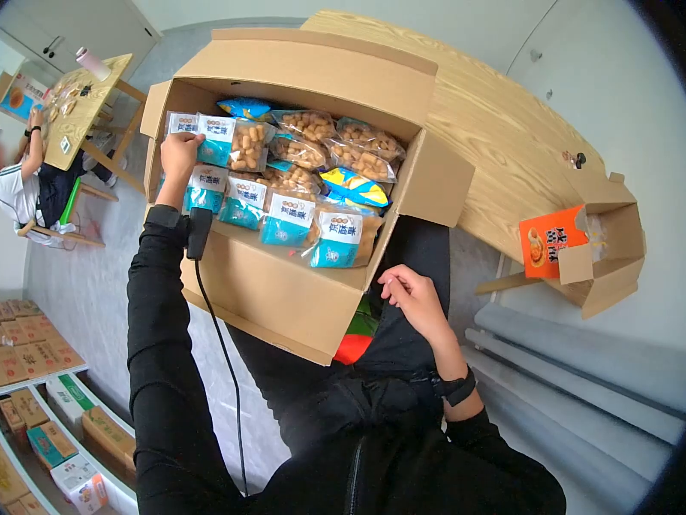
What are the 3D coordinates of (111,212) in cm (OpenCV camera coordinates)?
(-154.5, -31.7, 123.9)

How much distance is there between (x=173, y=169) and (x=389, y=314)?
1.389ft

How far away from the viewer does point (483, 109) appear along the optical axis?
0.550 m

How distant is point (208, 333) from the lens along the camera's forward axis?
114.7 centimetres

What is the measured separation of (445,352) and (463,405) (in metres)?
0.093

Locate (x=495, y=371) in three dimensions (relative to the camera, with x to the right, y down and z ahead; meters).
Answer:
(0.534, 0.383, 0.731)

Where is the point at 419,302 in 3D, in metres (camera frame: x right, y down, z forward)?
(0.098, 0.057, 0.322)

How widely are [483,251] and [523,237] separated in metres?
0.733

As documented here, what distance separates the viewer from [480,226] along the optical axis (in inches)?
21.52

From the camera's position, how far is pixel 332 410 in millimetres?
339

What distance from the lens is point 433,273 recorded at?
17.10 inches

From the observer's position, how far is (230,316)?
0.374 metres

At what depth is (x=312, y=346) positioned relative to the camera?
14.75 inches

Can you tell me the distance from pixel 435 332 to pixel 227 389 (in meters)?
1.265

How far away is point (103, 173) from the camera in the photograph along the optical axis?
1183 mm

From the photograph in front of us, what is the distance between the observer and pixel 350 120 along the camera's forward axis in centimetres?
43.4
